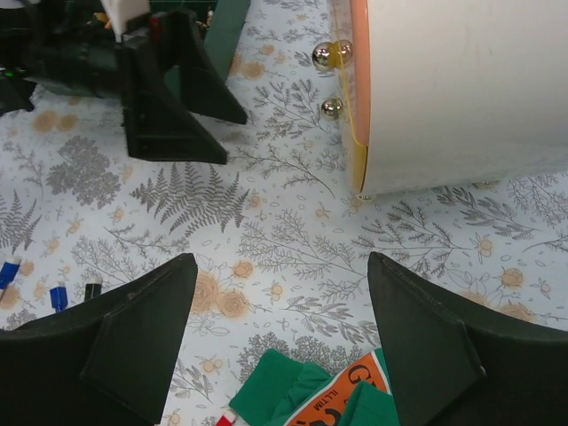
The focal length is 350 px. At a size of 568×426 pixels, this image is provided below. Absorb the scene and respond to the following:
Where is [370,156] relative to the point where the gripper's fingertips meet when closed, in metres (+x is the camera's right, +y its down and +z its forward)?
(0.057, -0.058, 0.075)

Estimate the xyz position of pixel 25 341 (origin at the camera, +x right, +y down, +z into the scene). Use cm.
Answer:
(-4.1, 2.0, 5.5)

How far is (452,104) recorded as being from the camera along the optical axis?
192 millimetres

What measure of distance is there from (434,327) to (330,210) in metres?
0.312

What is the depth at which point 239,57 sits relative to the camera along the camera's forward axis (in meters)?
0.485

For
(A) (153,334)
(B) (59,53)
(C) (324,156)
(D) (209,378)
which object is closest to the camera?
(A) (153,334)

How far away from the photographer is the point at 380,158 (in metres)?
0.226

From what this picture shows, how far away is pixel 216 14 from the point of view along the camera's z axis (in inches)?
15.93

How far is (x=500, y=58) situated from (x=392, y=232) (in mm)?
222

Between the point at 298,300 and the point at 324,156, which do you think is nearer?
the point at 298,300

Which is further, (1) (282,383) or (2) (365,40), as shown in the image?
(1) (282,383)

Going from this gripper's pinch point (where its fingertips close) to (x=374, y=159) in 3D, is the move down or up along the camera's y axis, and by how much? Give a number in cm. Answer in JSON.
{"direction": "up", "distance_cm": 5.7}

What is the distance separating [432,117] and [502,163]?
8.3 centimetres

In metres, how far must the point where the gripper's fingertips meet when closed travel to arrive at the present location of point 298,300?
0.231

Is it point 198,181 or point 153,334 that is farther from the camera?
point 198,181

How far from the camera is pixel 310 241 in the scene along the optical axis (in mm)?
386

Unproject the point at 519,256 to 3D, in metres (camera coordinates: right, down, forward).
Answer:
(0.235, 0.039, 0.345)

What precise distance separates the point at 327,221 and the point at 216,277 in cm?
13.9

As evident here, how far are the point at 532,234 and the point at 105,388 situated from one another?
1.310 feet

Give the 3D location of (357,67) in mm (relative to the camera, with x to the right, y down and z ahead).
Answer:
(40, -81, 189)

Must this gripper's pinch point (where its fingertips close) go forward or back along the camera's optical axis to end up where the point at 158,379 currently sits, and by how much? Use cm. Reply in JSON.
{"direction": "back", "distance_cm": 4.3}

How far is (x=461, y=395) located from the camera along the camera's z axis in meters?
0.070

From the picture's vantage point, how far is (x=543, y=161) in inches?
9.52

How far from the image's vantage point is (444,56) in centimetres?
17.6

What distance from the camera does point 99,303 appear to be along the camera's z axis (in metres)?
0.090

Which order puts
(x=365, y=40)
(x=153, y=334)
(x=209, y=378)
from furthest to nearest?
(x=209, y=378) → (x=365, y=40) → (x=153, y=334)

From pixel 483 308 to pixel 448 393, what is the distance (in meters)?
0.023
